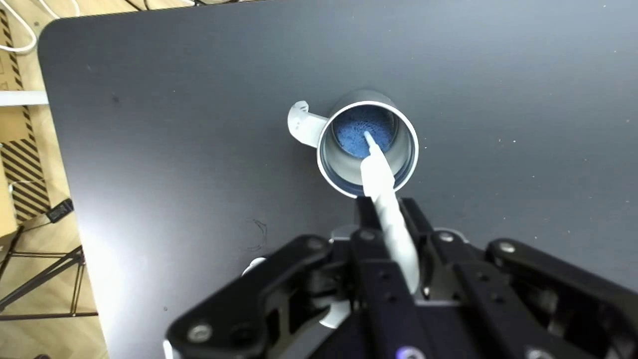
which nearer the point at x=623, y=337 vs the black table seen at x=199, y=99 - the point at x=623, y=337
the point at x=387, y=66 camera distance - 50.5 cm
the point at x=107, y=100 depth (from camera) - 56.3 cm
nearer to lens (the point at x=84, y=216 / the point at x=51, y=212) - the point at x=84, y=216
measured depth of the point at x=198, y=224 - 60.1 cm
the point at x=107, y=100 → the black table seen at x=199, y=99 length - 14.6 cm
